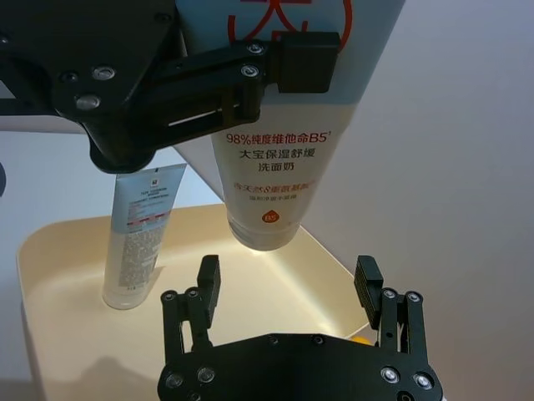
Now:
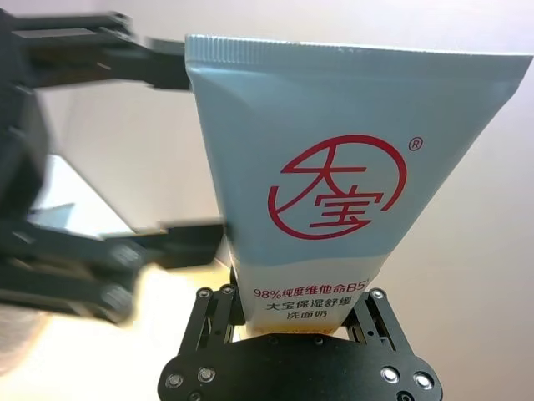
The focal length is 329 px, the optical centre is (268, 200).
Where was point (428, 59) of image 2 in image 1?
out of view
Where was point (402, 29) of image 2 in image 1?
out of view
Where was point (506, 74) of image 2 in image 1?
out of view
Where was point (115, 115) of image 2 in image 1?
hidden
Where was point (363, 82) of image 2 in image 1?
out of view
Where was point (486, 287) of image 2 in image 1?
out of view
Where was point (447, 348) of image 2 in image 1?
out of view
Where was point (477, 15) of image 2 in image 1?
out of view
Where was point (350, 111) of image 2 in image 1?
out of view
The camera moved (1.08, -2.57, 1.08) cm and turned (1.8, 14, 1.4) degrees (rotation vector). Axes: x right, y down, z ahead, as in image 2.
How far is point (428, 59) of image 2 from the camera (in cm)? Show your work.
Match in image 1: out of view, so can't triangulate
Depth ≈ 6.9 cm
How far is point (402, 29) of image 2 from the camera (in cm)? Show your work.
Match in image 1: out of view, so can't triangulate
Depth ≈ 32.5 cm
